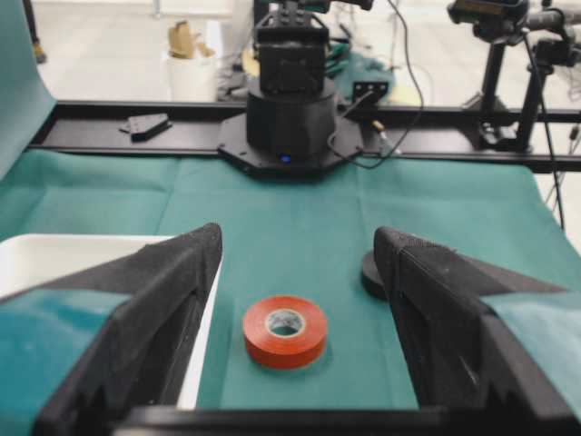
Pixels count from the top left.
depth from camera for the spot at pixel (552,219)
0.714 m
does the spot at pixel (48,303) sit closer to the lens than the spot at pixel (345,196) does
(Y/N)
Y
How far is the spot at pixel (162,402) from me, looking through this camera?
0.123 m
